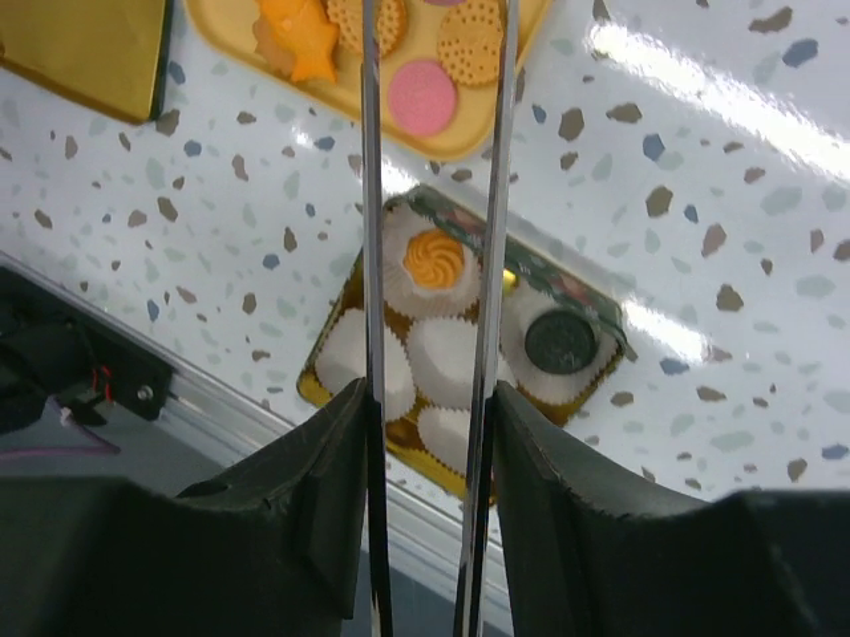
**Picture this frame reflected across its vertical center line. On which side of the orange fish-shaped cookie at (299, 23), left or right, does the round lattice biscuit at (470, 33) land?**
left

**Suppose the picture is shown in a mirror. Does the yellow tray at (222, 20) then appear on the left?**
no

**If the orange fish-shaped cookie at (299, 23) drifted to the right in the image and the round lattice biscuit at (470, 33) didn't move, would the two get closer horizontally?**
yes

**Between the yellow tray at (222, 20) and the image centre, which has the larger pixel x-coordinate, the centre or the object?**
the centre

